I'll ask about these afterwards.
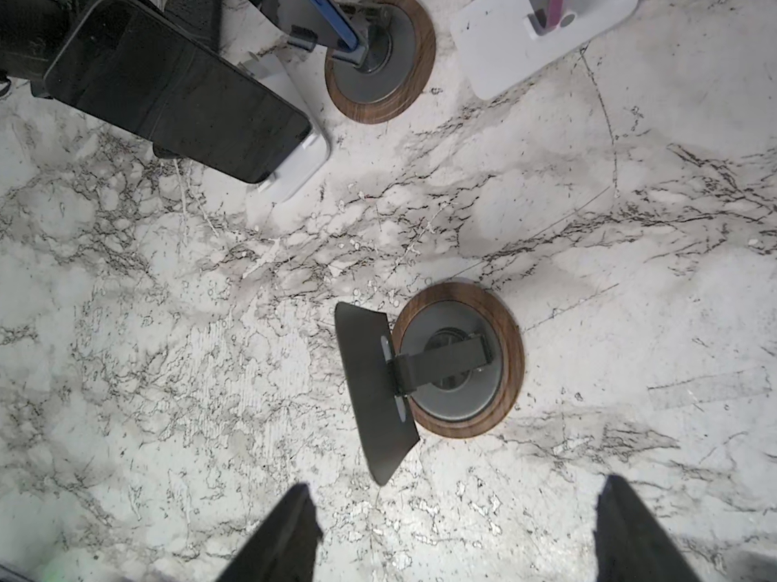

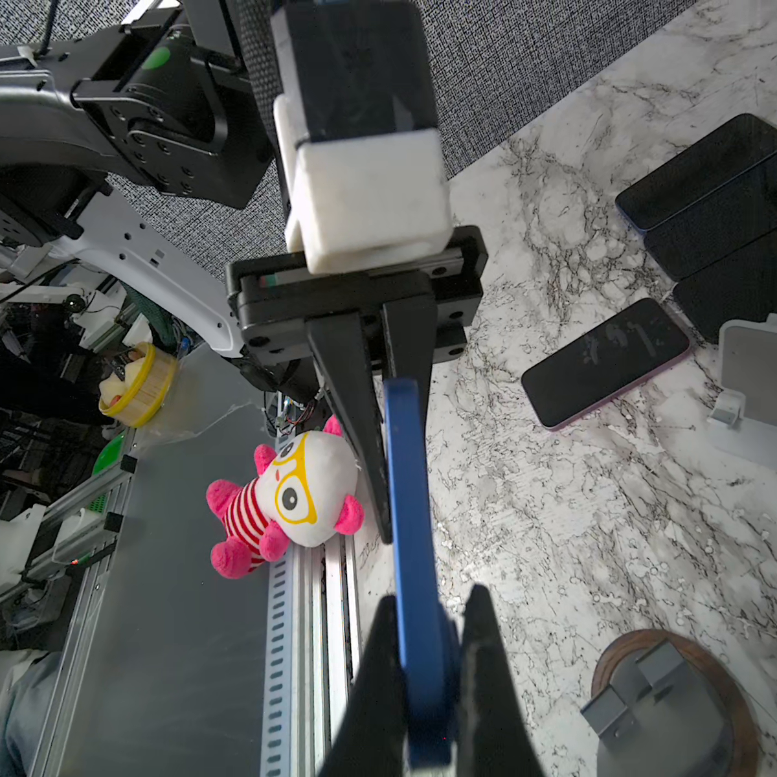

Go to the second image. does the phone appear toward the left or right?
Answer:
right
